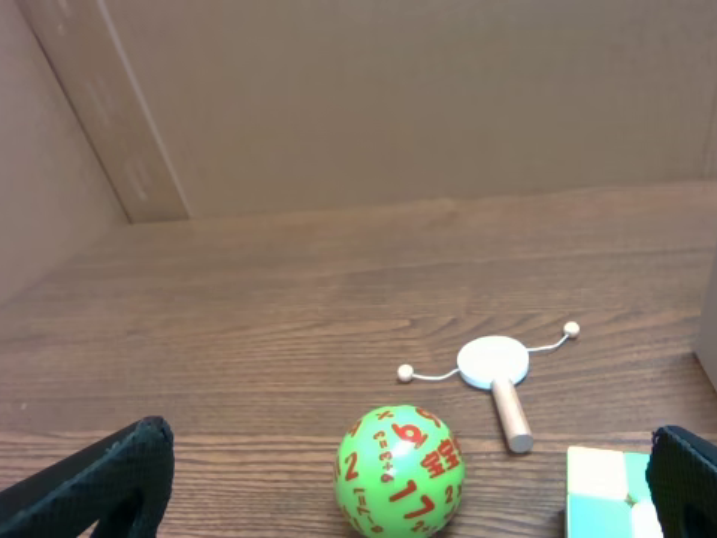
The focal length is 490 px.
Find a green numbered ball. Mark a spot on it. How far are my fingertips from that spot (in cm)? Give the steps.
Where the fingertips would meet: pixel (410, 442), depth: about 9.5 cm
Green numbered ball: pixel (399, 464), depth: about 21.8 cm
Ahead = object depth - fingertip depth = 21.8 - 9.5 = 12.3 cm
Right of the fingertips: about -0.6 cm
Down from the fingertips: about 5.3 cm
Total distance = sqrt(ahead^2 + right^2 + down^2) = sqrt(12.3^2 + (-0.6)^2 + 5.3^2) = 13.4 cm
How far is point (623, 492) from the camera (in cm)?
20.4
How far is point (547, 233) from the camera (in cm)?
50.6
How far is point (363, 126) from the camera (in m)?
0.574
